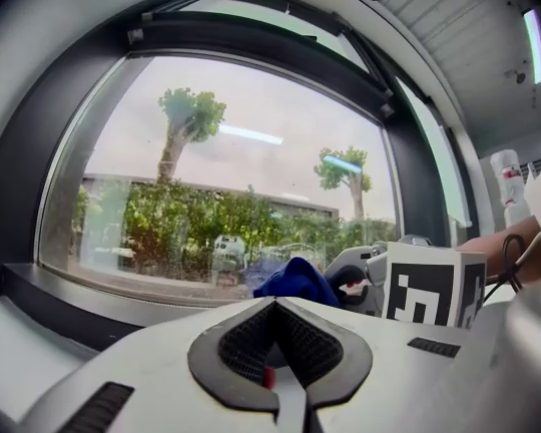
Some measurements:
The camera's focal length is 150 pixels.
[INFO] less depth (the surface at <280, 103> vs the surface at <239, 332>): surface at <239, 332>
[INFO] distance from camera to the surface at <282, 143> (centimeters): 35.4
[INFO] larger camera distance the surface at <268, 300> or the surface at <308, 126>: surface at <308, 126>
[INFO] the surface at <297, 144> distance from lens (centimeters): 36.4
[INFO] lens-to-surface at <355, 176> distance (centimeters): 39.8
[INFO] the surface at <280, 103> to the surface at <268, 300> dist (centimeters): 45.6
